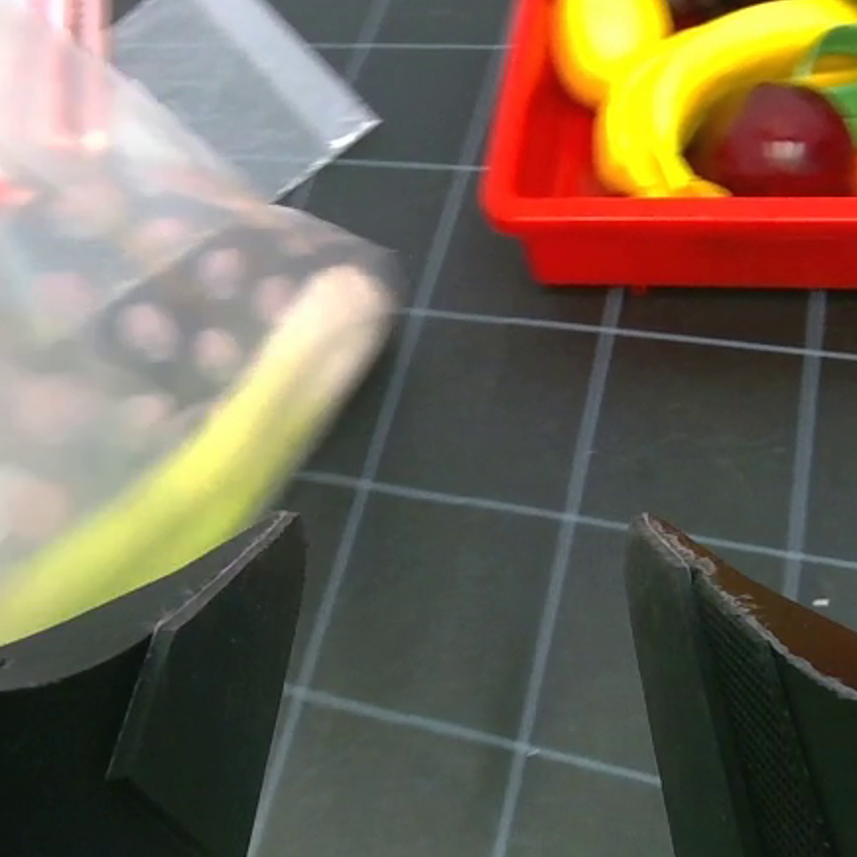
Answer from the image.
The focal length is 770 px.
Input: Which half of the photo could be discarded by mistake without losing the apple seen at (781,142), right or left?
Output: left
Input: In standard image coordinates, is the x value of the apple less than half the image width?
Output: no
